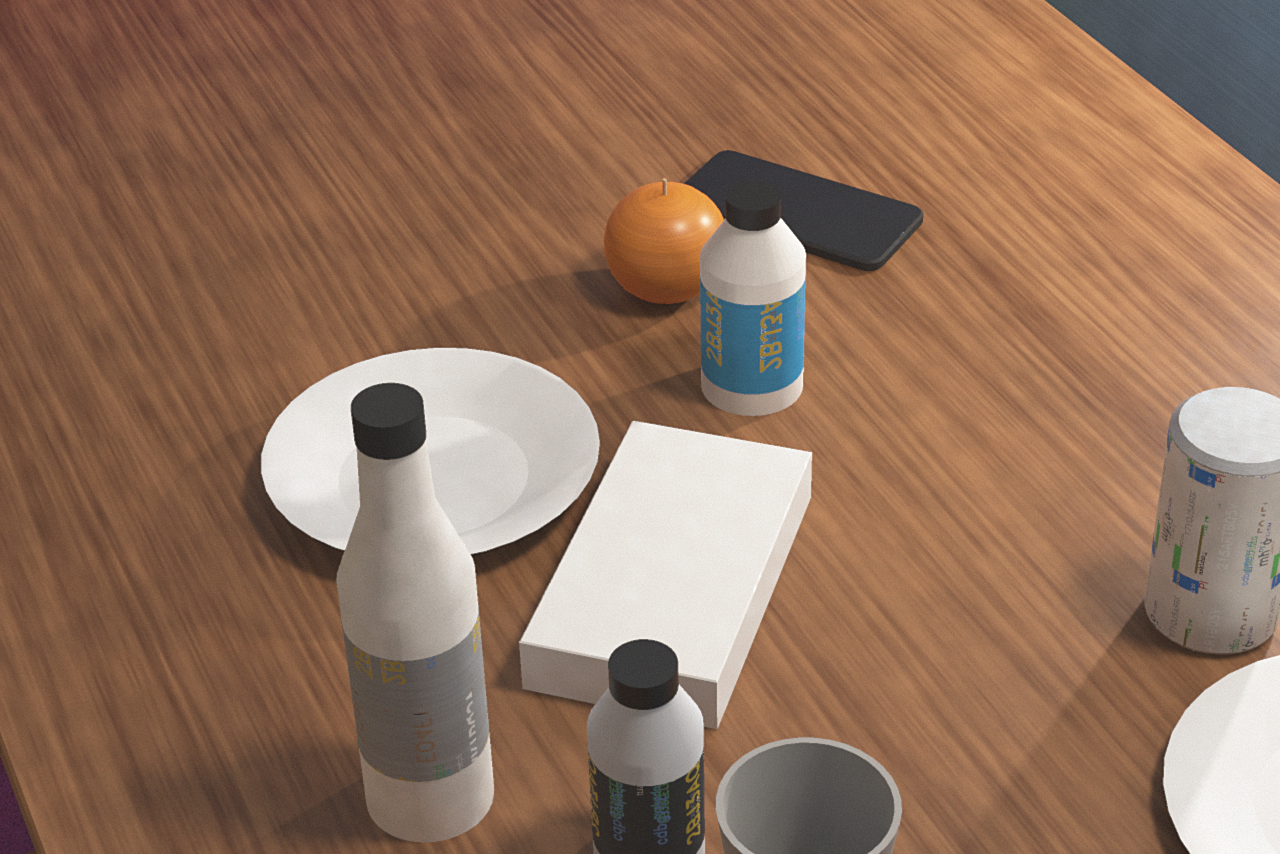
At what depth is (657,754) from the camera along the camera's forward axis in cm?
104.3

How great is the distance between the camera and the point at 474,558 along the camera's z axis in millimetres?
1278

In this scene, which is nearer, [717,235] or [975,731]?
[975,731]

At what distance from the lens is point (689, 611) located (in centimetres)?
119.4

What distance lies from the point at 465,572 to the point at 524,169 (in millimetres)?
569

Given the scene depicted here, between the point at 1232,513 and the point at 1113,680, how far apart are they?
10.7cm

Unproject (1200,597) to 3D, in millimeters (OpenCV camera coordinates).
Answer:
(271, 82, 1183)

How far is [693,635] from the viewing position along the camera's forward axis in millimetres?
1180

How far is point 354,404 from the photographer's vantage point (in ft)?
3.30

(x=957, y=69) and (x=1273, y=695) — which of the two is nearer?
(x=1273, y=695)

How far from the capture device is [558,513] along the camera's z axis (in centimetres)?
126.9

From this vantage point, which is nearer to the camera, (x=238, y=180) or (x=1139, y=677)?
(x=1139, y=677)

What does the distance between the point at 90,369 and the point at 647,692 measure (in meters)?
0.52

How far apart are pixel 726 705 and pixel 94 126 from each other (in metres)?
0.69

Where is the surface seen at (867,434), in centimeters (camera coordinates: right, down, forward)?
(12.6, 0.4, 135.1)

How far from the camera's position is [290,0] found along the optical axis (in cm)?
175.9

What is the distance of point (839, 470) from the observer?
4.354 ft
